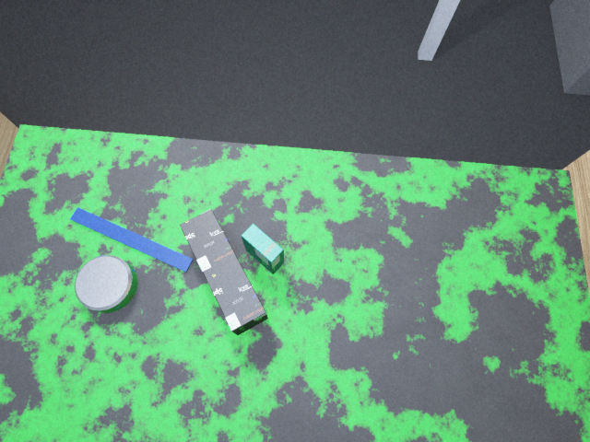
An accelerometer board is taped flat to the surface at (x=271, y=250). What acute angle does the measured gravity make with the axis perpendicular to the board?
Approximately 0°
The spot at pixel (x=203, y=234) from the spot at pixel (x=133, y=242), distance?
Approximately 14.4 cm
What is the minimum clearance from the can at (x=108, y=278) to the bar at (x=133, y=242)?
Approximately 2.4 cm
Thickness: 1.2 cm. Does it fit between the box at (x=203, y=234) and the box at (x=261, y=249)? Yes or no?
Yes
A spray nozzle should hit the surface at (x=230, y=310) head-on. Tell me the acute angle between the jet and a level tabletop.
Approximately 90°
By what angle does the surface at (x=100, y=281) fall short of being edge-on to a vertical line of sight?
Approximately 90°
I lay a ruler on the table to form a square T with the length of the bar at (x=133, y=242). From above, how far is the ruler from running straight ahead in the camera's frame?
Approximately 24°
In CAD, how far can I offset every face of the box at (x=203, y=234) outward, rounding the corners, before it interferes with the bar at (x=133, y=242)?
Approximately 1.0 cm
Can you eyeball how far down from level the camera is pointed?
Approximately 70°
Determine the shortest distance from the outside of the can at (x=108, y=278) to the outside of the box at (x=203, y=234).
Approximately 9.7 cm
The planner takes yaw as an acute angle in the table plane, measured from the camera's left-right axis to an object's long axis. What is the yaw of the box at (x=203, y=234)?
Approximately 61°
